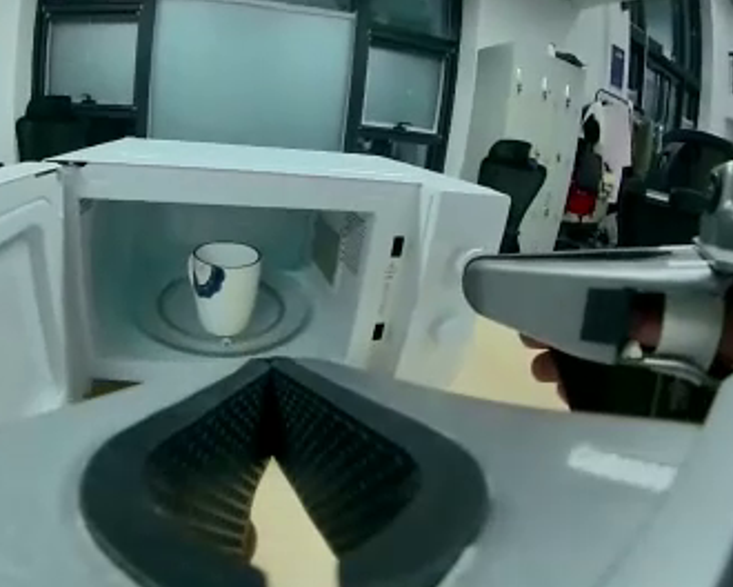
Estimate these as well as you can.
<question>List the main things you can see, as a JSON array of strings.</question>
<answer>["microwave", "cup", "glass turntable", "gripper", "office chairs", "lockers", "windows", "hanging clothes"]</answer>
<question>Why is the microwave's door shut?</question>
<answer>The microwave's door isn't shut; it is standing open.</answer>
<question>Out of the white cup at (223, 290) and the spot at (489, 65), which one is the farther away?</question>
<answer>spot at (489, 65)</answer>
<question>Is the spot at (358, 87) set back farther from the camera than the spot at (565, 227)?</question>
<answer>nope</answer>
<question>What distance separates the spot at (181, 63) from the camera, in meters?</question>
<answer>1.75</answer>
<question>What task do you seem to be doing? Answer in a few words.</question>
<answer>Using a microwave to heat a cup</answer>
